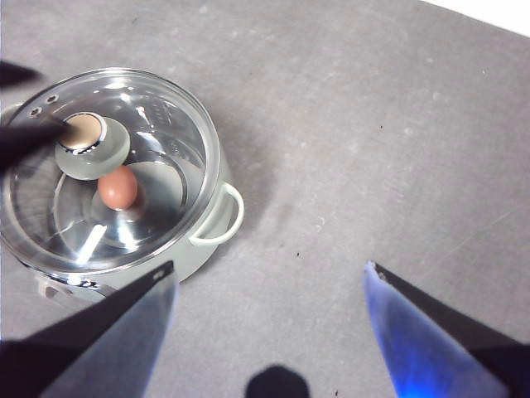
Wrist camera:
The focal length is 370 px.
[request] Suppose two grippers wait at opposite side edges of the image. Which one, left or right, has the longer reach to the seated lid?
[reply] Right
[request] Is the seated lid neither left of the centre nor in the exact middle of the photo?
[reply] No
